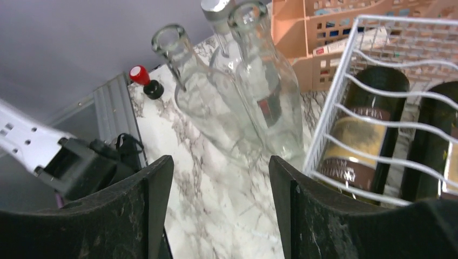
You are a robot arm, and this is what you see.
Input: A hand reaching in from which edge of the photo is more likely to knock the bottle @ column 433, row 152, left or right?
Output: right
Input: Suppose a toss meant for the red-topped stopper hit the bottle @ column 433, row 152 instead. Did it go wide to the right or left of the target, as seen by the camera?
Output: right
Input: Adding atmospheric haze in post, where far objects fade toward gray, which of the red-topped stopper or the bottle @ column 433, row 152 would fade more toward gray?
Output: the red-topped stopper
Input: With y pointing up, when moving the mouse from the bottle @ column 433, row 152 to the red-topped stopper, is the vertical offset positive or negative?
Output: positive
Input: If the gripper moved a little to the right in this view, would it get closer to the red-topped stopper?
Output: no
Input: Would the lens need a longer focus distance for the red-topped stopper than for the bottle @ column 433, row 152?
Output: yes
